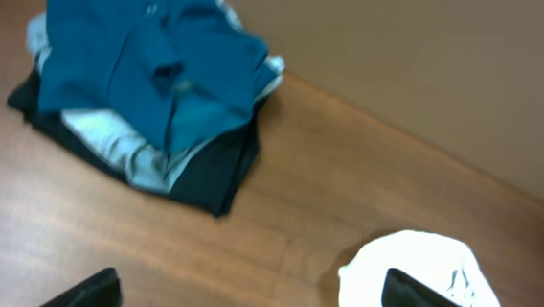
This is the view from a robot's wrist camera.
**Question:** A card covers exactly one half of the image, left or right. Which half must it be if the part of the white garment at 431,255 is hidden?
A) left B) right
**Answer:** B)

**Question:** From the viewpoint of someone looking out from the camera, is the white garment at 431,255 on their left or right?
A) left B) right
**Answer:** B)

